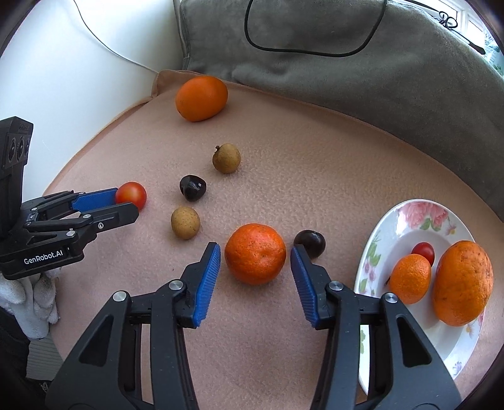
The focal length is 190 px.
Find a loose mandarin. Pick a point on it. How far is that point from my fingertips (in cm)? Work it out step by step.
Where the fingertips would meet: pixel (254, 253), depth ≈ 12.9 cm
Loose mandarin: pixel (255, 253), depth ≈ 11.3 cm
Ahead = object depth - fingertip depth = 11.3 - 12.9 = -1.6 cm
Right of the fingertips ≈ 0.0 cm
Down from the fingertips ≈ -0.4 cm
Distance = √(ahead² + right² + down²) = √((-1.6)² + 0.0² + (-0.4)²) = 1.6 cm
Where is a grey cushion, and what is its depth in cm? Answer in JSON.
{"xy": [346, 73], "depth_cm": 16.8}
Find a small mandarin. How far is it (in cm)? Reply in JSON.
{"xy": [409, 278], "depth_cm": 9.1}
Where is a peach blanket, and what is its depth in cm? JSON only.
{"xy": [315, 164], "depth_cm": 19.1}
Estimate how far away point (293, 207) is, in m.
0.164
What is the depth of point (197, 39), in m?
0.256
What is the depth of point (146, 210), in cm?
16.9
